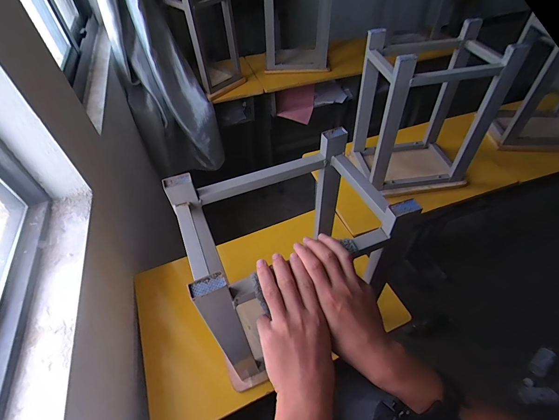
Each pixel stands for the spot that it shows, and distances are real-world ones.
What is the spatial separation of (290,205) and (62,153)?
4.711 feet

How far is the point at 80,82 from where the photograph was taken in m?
0.980

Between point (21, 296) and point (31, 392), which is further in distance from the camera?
point (21, 296)

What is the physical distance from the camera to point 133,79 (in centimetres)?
124.8

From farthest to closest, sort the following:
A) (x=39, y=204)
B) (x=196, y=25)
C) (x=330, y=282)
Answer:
(x=196, y=25) → (x=39, y=204) → (x=330, y=282)

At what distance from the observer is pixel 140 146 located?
1337mm

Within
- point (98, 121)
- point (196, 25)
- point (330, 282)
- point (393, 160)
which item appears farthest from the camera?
point (196, 25)

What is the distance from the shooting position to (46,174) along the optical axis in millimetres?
622

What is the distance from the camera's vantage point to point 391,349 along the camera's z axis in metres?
0.338

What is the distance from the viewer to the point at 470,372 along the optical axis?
128.0 centimetres

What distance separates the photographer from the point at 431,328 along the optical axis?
4.453 feet

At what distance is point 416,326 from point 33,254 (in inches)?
55.76

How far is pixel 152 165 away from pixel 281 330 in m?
1.261

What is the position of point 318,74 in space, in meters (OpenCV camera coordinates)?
(0.205, -0.714, 1.581)

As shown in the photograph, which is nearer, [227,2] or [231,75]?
[227,2]

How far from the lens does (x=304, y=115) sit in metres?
1.644

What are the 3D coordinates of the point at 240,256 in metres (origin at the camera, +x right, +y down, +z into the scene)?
(-0.112, 0.133, 0.853)

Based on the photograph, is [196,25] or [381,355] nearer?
[381,355]

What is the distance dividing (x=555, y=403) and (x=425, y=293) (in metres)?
0.603

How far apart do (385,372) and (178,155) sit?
133.7 centimetres

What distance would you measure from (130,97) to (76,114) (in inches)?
23.88

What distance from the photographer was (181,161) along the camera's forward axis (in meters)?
1.457

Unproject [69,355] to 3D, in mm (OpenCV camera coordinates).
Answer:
(-316, 220, 451)
